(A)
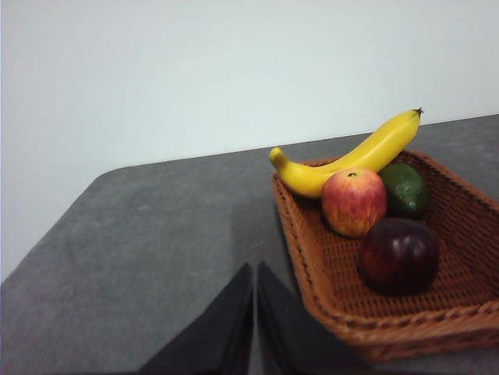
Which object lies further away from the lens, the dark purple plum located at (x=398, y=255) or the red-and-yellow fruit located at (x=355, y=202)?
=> When the dark purple plum located at (x=398, y=255) and the red-and-yellow fruit located at (x=355, y=202) are compared by camera distance, the farther is the red-and-yellow fruit.
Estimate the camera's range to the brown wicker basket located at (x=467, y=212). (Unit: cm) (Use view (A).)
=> The z-distance from the camera to the brown wicker basket located at (x=467, y=212) is 34.5 centimetres.
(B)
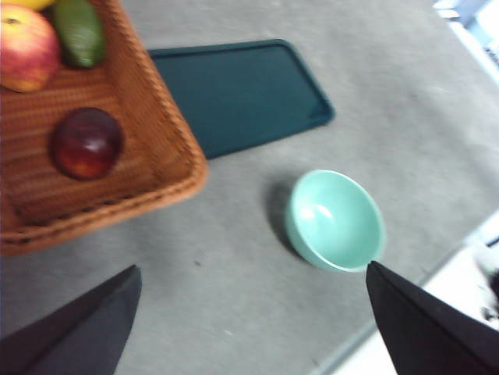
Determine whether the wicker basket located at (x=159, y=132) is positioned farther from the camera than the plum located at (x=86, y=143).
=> Yes.
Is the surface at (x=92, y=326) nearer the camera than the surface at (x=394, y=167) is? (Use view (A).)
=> Yes.
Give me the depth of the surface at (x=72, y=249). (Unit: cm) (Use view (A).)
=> The distance from the camera to the surface at (x=72, y=249) is 46.5 centimetres.
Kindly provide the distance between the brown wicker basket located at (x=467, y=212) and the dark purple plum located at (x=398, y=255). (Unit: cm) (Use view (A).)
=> The 3D distance between the brown wicker basket located at (x=467, y=212) and the dark purple plum located at (x=398, y=255) comes to 11.4 centimetres.
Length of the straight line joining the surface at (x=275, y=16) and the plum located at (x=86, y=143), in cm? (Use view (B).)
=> The vector from the surface at (x=275, y=16) to the plum located at (x=86, y=143) has a length of 44.3 centimetres.
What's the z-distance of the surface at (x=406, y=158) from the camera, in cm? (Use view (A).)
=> Along the camera's viewing axis, the surface at (x=406, y=158) is 45.8 centimetres out.
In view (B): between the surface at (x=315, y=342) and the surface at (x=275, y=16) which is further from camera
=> Between the surface at (x=275, y=16) and the surface at (x=315, y=342), the one that lies farther from the camera is the surface at (x=275, y=16).
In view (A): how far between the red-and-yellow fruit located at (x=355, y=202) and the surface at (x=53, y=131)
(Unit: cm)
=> The actual distance between the red-and-yellow fruit located at (x=355, y=202) and the surface at (x=53, y=131) is close to 61.3 centimetres.
